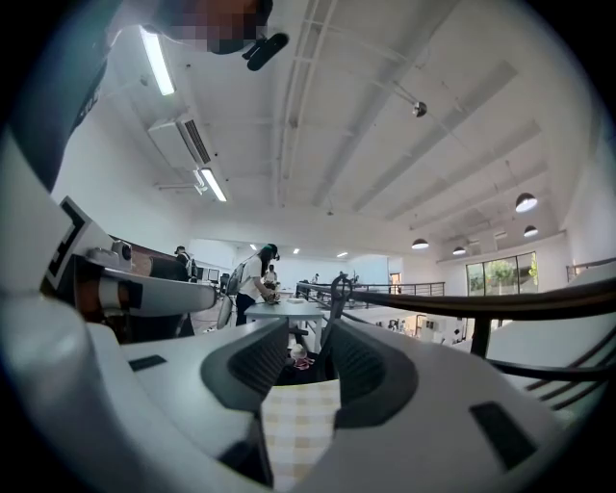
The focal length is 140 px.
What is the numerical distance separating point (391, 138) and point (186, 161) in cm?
387.5

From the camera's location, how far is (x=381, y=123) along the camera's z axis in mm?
2020

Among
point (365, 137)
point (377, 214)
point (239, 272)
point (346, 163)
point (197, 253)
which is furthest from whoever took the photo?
point (377, 214)

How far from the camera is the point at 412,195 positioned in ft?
12.894

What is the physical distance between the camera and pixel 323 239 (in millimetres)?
4860

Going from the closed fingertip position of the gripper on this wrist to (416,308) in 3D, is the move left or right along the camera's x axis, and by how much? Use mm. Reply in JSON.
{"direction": "right", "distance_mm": 512}

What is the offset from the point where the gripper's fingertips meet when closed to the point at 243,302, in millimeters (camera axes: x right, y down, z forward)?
(-845, 634, 1553)

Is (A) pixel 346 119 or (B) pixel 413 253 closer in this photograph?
(A) pixel 346 119

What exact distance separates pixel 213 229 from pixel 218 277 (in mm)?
2231

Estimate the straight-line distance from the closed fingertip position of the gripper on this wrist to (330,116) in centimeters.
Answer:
300.7

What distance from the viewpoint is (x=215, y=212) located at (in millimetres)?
4162

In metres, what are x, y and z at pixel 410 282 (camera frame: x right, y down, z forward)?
(4.317, 1.493, 5.480)

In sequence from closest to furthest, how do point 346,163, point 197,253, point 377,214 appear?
point 346,163 < point 197,253 < point 377,214

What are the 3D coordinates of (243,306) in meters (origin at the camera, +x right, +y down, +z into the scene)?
(-0.850, 0.734, 1.647)

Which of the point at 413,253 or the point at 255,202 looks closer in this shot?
the point at 255,202

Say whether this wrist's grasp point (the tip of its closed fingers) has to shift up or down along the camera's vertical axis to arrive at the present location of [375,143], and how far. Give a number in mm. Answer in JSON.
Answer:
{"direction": "up", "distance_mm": 2235}

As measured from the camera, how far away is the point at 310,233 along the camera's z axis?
15.670 feet

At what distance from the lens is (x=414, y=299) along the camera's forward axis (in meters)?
0.594

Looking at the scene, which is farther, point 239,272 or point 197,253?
point 197,253

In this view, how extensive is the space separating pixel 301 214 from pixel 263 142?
262.5 cm

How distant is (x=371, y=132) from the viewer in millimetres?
2112

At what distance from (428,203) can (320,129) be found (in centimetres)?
417.9

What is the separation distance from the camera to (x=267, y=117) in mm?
1863

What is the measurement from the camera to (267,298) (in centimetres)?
185.3

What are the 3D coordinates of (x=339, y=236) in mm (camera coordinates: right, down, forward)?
(989, -411, 4976)

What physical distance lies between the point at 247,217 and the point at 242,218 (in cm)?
19.1

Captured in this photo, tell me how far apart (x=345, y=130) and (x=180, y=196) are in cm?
457.4
